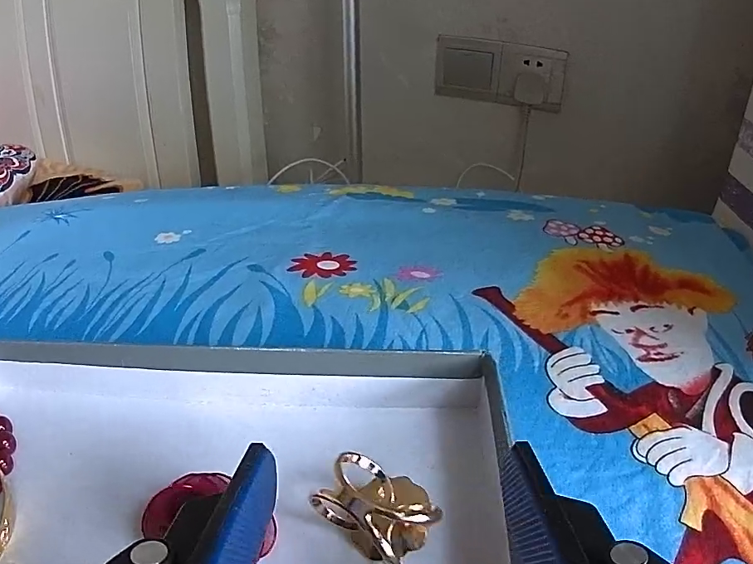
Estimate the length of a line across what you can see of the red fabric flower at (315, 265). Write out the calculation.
Actual span ≈ 4.3 cm
Opposite edges: (288, 266), (356, 264)
Span in the image = √((356 − 288)² + (266 − 264)²) = 68 px
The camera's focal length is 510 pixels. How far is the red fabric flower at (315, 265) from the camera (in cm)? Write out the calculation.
Distance = focal length × actual span ÷ span in the image = 510 × 4.3 ÷ 68 = 32.2 cm
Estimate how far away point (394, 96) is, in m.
0.673
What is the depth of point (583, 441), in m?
0.209
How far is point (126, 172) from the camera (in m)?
0.808
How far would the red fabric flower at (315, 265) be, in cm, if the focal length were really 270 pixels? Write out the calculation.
Distance = focal length × actual span ÷ span in the image = 270 × 4.3 ÷ 68 = 17.1 cm
